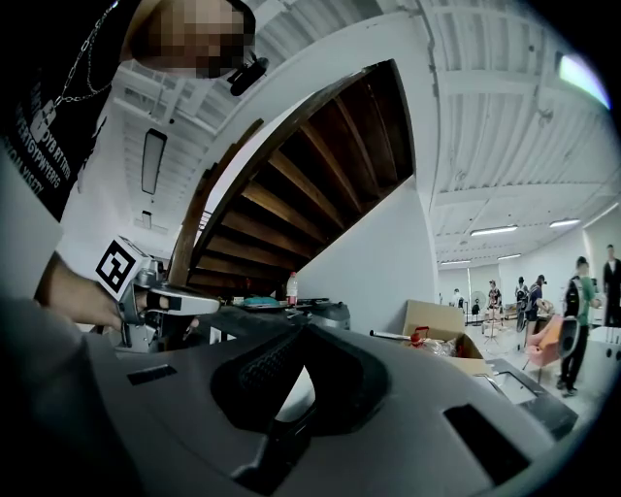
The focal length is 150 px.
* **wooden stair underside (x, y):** (320, 183)
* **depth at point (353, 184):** 1.39 meters
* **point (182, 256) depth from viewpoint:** 1.06 meters
